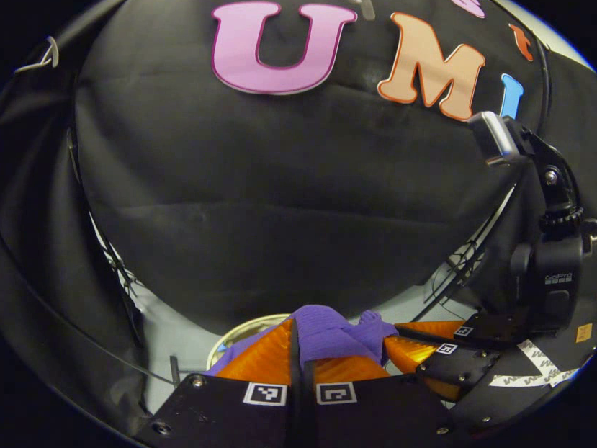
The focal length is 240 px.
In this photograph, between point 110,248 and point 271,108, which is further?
point 110,248

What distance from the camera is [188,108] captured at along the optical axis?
360 millimetres

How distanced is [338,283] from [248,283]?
29.9 cm

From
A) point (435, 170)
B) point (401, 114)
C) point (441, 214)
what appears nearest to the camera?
point (401, 114)

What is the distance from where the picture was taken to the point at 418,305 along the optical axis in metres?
1.006

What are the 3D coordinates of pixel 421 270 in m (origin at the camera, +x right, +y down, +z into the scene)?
(0.489, 0.213, 0.808)

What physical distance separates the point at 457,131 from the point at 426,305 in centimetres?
97.2

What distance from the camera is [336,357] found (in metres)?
0.097

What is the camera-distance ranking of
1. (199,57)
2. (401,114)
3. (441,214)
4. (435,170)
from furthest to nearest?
1. (441,214)
2. (435,170)
3. (401,114)
4. (199,57)

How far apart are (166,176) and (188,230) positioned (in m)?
0.153

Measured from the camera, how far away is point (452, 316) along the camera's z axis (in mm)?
934

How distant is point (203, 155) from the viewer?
0.420 metres

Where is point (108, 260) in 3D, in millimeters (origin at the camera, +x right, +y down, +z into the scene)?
(-560, 125, 500)

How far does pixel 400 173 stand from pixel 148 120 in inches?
23.67

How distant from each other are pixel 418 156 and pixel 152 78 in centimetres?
65.5

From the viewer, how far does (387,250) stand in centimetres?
69.5

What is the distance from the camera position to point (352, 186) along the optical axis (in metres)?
0.527

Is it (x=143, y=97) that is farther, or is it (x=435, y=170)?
(x=435, y=170)

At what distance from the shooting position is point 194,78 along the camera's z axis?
32.7 centimetres

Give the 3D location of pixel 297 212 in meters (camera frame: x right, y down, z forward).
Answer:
(-0.002, -0.030, 0.537)

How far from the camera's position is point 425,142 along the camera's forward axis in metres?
0.489

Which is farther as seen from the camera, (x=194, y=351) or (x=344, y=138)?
(x=194, y=351)

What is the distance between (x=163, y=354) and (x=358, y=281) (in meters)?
0.818
